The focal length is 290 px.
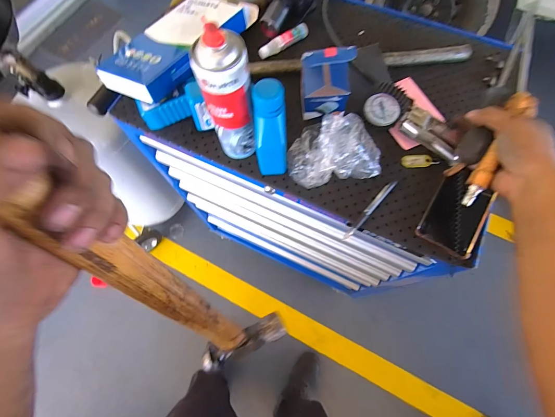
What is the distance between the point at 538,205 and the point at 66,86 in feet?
3.414

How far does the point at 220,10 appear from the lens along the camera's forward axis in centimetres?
55.1

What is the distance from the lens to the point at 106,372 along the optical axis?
4.161ft

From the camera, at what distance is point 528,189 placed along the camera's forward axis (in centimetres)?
32.2

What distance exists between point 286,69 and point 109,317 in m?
1.313

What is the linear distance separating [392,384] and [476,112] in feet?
4.112

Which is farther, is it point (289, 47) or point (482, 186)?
point (289, 47)

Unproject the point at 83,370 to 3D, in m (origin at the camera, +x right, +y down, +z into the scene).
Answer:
(-0.814, 0.677, 1.226)

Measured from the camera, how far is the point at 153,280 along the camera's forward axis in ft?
0.750

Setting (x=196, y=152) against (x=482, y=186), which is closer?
(x=482, y=186)

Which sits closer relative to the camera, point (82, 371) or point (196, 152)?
point (196, 152)

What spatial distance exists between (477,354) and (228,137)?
121.2 cm

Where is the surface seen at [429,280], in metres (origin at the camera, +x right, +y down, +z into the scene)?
(0.640, 0.303, 1.231)

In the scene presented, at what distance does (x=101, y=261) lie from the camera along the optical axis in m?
0.193

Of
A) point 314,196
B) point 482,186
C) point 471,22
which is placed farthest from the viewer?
point 471,22

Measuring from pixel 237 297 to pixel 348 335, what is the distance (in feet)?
1.857

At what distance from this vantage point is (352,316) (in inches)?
55.54

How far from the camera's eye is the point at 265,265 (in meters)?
1.463

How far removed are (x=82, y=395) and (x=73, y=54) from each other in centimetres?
181.4

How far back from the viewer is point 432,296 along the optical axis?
121.6 centimetres

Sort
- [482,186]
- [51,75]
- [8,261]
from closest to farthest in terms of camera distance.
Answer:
[8,261] < [482,186] < [51,75]

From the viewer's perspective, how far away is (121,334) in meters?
1.327

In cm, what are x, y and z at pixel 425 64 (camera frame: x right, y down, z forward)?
(27.8, -26.9, 55.0)
